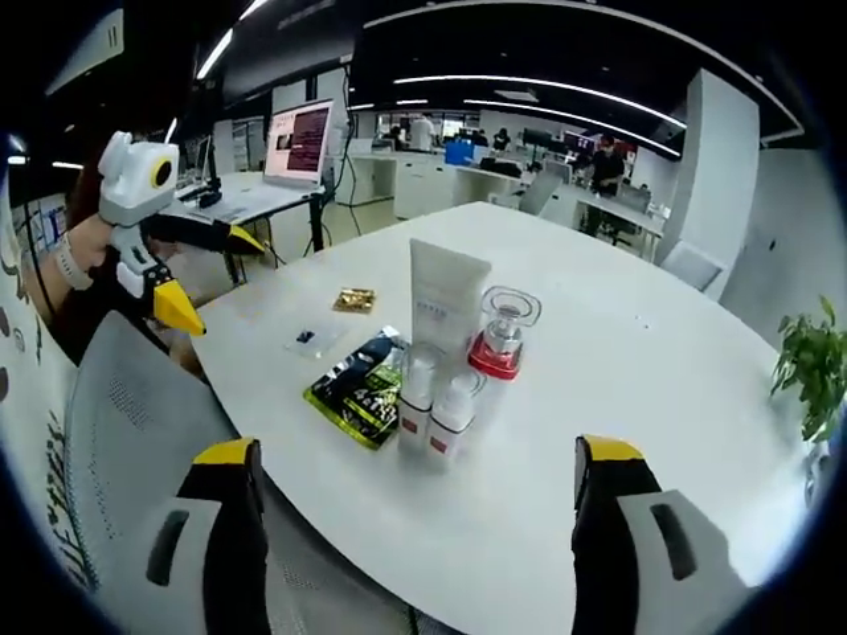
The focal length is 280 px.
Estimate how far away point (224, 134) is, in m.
3.201
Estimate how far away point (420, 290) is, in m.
0.198
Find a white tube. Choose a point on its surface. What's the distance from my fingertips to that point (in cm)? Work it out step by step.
Where the fingertips would meet: pixel (442, 433), depth ≈ 12.8 cm
White tube: pixel (447, 278), depth ≈ 18.2 cm
Forward = object depth − fingertip depth = 18.2 − 12.8 = 5.4 cm
Right of the fingertips ≈ 0.7 cm
Down from the fingertips ≈ -8.2 cm
Straight-line distance = √(forward² + right² + down²) = √(5.4² + 0.7² + (-8.2)²) = 9.8 cm
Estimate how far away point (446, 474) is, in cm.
23.4
